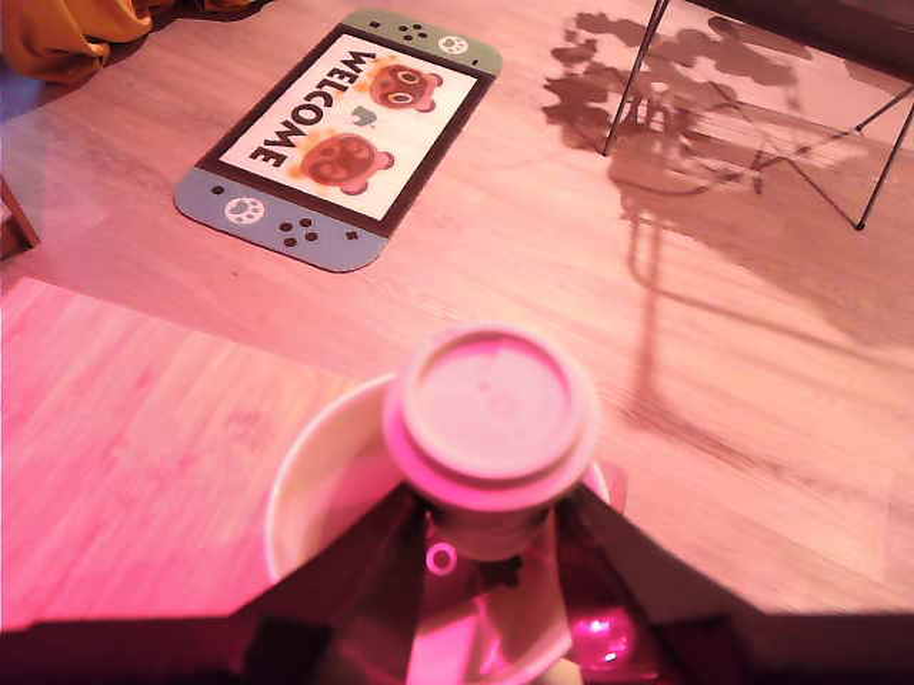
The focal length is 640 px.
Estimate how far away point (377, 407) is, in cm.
17.5
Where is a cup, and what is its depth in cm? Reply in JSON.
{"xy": [493, 413], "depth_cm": 9.9}
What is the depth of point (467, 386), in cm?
10.3
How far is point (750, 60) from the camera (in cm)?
181.6
